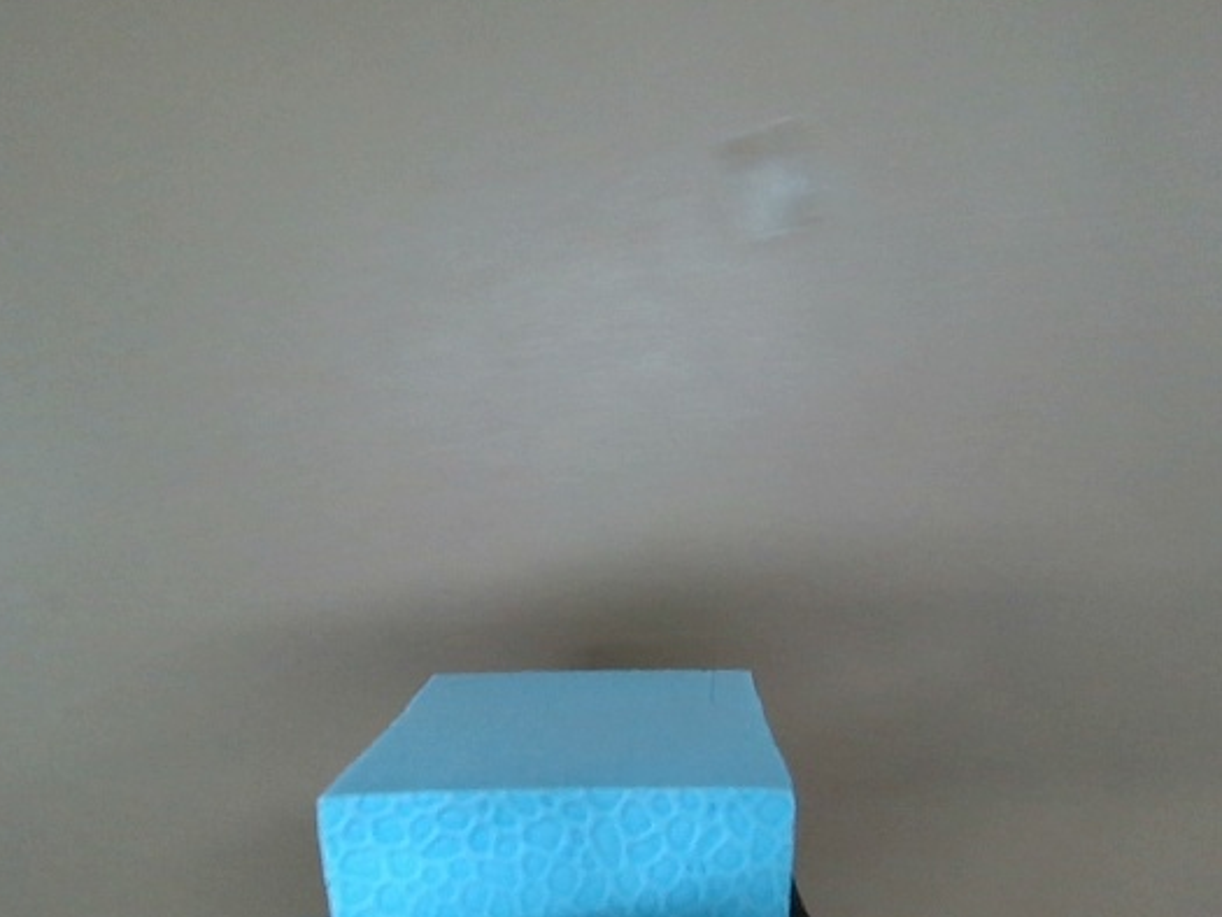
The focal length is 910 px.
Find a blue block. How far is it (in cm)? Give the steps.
Location: (557, 850)
Opposite edges: (327, 877), (790, 877)
Size in the image = 790 − 327 = 463 px
True size ≈ 5.9 cm
Depth = focal length × true size / size in the image = 910 × 5.9 / 463 = 11.6 cm
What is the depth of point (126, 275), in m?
0.242
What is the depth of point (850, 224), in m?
0.243
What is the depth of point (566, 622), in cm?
25.5
